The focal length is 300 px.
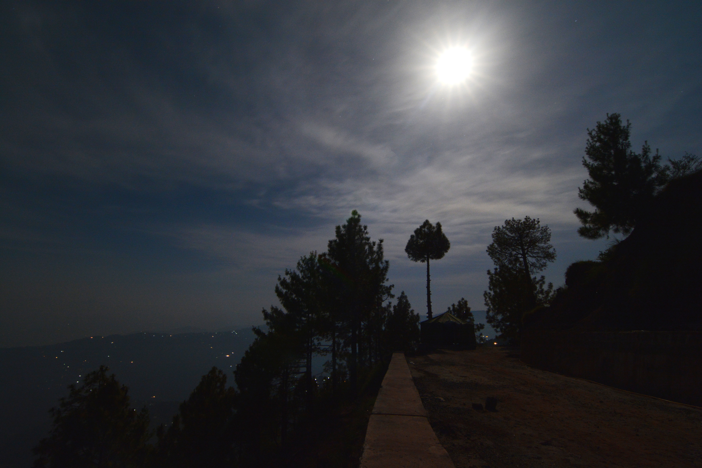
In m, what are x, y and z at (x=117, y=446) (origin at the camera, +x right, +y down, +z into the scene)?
(-20.20, 18.34, 26.06)

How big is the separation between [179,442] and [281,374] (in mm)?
14335

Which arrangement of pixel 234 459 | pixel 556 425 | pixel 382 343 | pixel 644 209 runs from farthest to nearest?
pixel 382 343
pixel 234 459
pixel 644 209
pixel 556 425

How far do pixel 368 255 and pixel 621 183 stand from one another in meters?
15.1

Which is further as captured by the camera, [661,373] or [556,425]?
[661,373]

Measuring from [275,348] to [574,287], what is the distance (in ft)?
69.7

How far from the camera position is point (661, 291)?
10891 millimetres

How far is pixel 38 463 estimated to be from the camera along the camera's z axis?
24781mm

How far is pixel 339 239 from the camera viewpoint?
75.7 ft

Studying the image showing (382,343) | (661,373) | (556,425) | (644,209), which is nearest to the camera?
(556,425)

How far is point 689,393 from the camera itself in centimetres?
679

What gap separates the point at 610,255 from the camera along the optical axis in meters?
15.8

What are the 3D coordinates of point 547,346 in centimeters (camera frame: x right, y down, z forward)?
(923, 529, 1420)

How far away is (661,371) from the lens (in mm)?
7570

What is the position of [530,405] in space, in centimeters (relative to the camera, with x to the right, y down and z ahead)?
(397, 378, 666)

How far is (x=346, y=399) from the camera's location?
17797 millimetres

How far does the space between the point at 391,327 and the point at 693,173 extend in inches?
1156

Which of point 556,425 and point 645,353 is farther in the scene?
point 645,353

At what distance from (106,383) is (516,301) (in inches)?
1554

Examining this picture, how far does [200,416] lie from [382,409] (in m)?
31.8

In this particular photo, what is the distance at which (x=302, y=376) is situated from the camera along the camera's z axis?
996 inches

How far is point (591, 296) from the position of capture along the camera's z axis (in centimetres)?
1680

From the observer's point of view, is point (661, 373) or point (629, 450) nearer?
point (629, 450)
